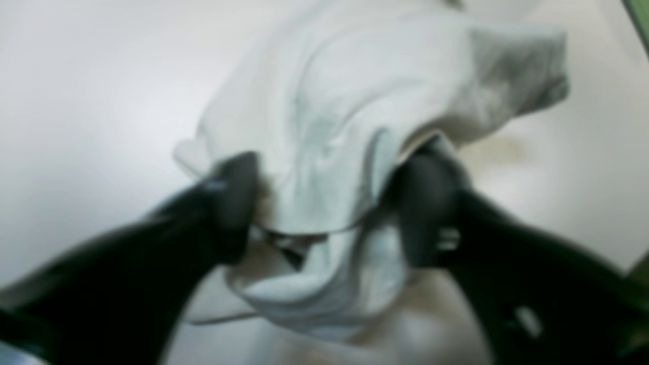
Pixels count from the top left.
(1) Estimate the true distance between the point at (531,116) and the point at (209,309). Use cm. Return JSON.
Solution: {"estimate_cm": 32.0}
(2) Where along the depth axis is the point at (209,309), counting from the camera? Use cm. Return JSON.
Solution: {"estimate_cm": 18.7}
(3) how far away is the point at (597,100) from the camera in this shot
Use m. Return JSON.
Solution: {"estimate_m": 0.279}
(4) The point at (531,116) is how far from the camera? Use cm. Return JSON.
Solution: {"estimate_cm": 26.0}
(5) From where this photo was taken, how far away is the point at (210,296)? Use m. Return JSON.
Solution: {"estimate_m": 0.185}
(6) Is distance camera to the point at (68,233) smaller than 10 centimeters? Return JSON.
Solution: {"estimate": false}
